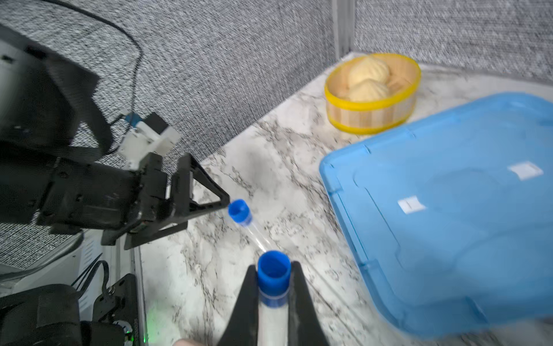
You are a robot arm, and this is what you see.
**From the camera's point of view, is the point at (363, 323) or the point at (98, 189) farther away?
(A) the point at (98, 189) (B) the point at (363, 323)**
B

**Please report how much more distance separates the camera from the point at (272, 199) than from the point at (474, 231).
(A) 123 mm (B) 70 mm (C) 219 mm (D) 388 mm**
A

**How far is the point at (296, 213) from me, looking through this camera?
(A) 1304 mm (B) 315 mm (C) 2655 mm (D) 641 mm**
B

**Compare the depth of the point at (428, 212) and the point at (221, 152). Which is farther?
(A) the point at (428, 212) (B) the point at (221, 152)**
B

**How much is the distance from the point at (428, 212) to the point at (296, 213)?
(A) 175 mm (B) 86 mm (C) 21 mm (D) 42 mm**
A

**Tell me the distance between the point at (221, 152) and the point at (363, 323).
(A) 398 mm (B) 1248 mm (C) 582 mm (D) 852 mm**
A

